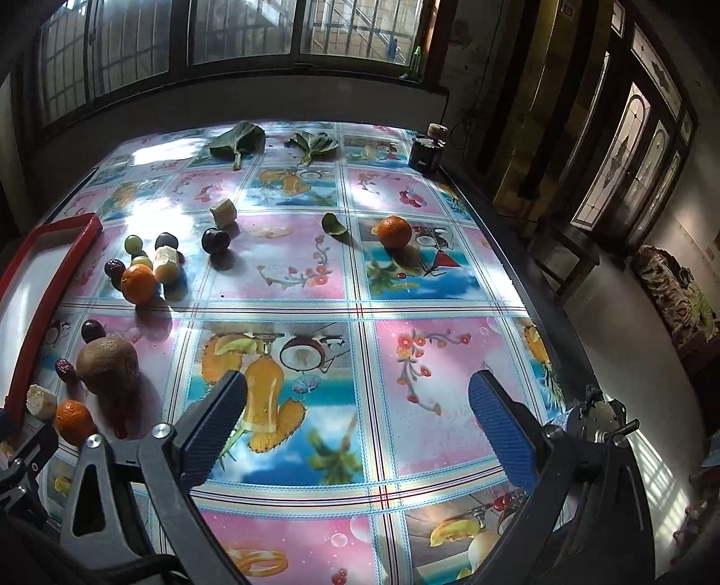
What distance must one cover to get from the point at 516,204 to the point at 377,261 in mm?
1406

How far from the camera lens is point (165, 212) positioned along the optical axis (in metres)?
0.29

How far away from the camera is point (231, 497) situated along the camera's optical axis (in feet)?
0.41

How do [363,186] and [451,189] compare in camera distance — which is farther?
[451,189]

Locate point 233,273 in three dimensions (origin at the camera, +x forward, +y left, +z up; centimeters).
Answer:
(24.5, 11.7, 2.2)

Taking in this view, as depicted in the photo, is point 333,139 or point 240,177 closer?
point 240,177

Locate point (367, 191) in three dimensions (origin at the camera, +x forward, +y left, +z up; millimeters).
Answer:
(374, -15, 149)

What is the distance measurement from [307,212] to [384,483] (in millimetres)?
291

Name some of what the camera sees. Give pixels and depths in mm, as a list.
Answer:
- small dark jar (425, 153): 428 mm
- lone tangerine (394, 232): 275 mm

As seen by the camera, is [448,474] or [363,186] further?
[363,186]

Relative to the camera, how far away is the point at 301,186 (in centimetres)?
36.1

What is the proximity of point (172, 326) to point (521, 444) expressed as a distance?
24.6 centimetres

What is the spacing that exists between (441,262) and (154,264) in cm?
29.5

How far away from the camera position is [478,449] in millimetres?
164

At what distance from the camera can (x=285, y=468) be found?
145 mm

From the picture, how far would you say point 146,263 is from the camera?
0.21 m

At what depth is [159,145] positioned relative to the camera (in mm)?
436

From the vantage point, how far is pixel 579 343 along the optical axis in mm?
238
